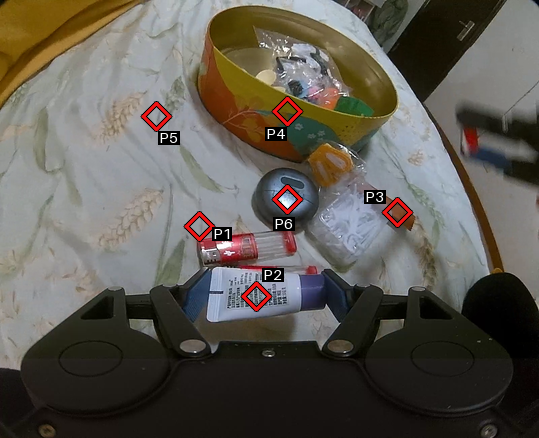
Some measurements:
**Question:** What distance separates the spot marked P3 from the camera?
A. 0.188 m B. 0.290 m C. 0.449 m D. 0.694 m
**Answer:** B. 0.290 m

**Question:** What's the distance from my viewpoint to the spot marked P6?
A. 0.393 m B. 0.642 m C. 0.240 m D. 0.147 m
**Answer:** C. 0.240 m

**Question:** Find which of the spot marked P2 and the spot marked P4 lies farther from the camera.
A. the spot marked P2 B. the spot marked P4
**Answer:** B. the spot marked P4

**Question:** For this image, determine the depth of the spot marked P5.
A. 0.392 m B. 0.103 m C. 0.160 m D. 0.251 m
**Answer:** D. 0.251 m

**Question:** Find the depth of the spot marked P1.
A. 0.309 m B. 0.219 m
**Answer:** B. 0.219 m

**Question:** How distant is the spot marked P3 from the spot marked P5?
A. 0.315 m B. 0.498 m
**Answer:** A. 0.315 m

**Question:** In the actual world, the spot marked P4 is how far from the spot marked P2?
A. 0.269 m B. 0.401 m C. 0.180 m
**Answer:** C. 0.180 m

